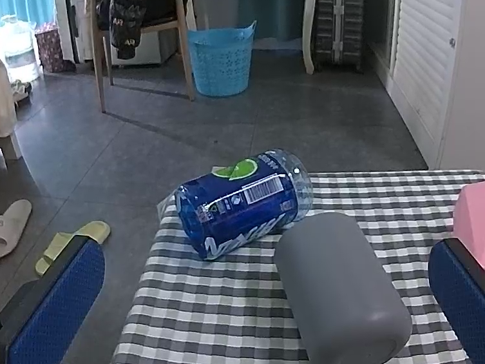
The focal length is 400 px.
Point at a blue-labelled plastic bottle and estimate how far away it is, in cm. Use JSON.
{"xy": [248, 199], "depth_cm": 32.1}
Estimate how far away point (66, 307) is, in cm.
8.3
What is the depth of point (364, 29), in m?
2.304
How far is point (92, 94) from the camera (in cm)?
205.8
